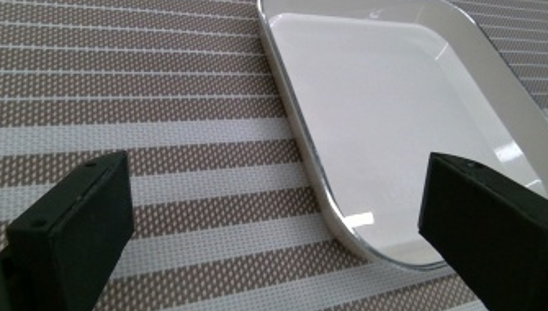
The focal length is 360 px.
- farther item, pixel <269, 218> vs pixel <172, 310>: Pixel <269, 218>
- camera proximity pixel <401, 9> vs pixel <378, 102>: Pixel <378, 102>
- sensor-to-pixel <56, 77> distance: 13 centimeters
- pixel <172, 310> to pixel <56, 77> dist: 10 centimeters
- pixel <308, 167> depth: 14 centimeters
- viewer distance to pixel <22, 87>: 12 centimeters
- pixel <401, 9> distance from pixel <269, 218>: 17 centimeters
